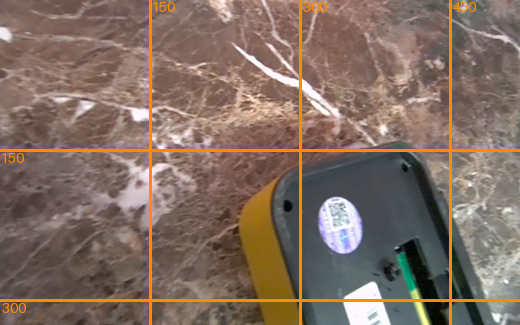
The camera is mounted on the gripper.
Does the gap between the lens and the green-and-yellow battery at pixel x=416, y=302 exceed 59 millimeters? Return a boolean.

true

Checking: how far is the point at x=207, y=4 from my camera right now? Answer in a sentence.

From where the picture was taken, the point at x=207, y=4 is about 191 millimeters away.

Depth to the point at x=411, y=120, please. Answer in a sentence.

Seen from the camera, the point at x=411, y=120 lies at a depth of 233 millimeters.

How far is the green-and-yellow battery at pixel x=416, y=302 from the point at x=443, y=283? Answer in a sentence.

The distance of the green-and-yellow battery at pixel x=416, y=302 from the point at x=443, y=283 is about 19 millimeters.

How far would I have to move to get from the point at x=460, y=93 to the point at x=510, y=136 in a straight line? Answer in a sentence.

The real-world distance between the point at x=460, y=93 and the point at x=510, y=136 is approximately 71 millimeters.

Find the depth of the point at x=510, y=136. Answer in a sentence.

The z-distance from the camera to the point at x=510, y=136 is 286 millimeters.

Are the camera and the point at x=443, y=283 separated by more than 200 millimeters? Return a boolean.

false

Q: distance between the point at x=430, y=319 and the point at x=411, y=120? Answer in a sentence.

The 3D distance between the point at x=430, y=319 and the point at x=411, y=120 comes to 140 millimeters.

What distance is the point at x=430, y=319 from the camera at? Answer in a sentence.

Seen from the camera, the point at x=430, y=319 lies at a depth of 141 millimeters.

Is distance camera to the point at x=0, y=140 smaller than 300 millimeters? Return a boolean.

true

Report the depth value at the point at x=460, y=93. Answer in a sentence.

The distance between the camera and the point at x=460, y=93 comes out to 273 millimeters.

